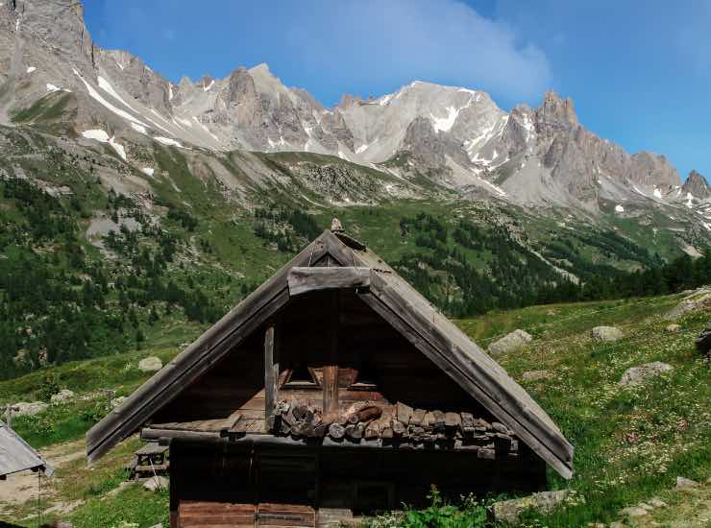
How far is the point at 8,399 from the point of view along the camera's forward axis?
49688mm

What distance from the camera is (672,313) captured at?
36.0 metres

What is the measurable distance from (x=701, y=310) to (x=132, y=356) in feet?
209

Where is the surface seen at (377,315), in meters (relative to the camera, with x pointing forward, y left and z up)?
(8.78, -0.38, -0.90)

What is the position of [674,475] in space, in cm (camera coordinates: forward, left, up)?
(973, -616, -410)

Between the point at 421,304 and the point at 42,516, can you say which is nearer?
the point at 421,304

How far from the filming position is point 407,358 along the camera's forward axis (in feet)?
28.4

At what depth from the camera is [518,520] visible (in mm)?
7840

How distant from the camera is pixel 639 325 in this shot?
37969 mm

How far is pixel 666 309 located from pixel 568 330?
7769mm

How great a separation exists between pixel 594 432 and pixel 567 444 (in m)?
9.93

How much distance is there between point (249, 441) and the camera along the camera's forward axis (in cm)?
841

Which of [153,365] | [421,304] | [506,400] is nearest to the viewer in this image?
[506,400]

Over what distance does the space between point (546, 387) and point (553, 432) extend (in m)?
18.5

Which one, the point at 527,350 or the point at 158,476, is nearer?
the point at 158,476

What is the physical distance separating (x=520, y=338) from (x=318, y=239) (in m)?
40.0

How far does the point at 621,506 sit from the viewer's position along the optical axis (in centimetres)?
850

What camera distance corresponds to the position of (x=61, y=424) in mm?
35906

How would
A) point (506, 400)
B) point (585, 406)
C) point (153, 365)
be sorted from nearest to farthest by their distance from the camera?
1. point (506, 400)
2. point (585, 406)
3. point (153, 365)

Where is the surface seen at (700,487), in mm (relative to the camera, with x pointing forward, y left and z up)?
(9039, -6209, -4016)

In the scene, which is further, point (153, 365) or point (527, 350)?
point (153, 365)

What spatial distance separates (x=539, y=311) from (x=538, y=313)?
207 cm

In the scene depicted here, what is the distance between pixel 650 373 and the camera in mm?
20516
